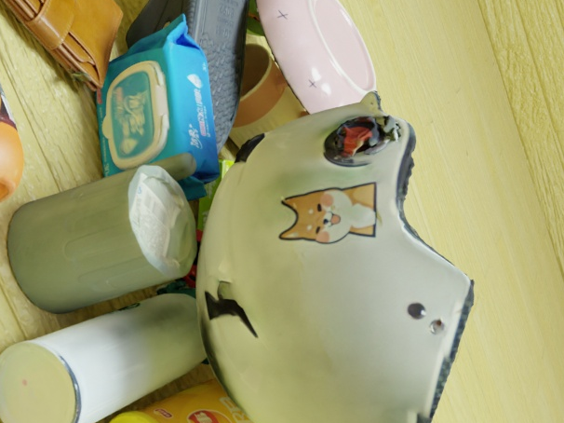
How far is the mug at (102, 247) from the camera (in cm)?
59.9
